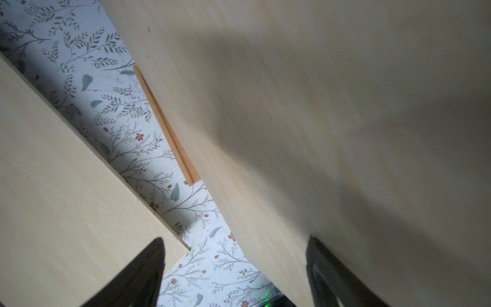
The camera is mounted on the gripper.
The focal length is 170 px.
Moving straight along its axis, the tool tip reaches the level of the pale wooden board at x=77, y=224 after thirteen centimetres.
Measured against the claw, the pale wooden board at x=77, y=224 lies left.
